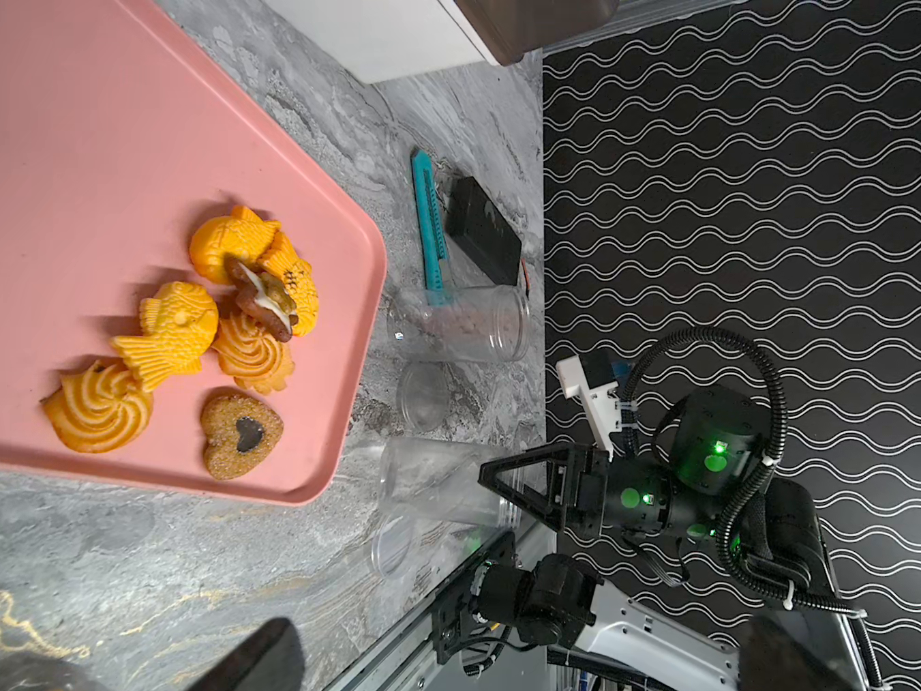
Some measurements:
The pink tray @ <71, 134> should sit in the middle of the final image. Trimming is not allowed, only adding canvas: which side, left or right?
left

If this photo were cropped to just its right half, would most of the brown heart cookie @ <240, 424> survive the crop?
no

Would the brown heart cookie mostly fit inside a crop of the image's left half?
yes

